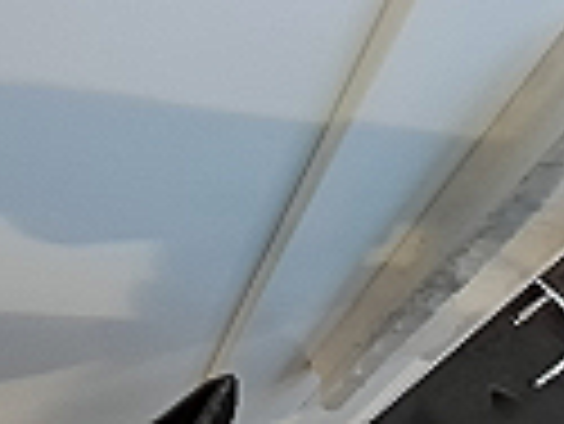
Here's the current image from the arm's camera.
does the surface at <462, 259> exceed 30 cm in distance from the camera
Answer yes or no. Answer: no
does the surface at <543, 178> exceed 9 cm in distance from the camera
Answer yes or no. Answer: yes
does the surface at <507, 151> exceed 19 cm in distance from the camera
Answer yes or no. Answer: no
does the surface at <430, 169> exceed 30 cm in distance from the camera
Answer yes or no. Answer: no
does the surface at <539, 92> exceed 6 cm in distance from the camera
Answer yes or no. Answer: yes
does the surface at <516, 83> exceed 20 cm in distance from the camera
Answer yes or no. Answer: no
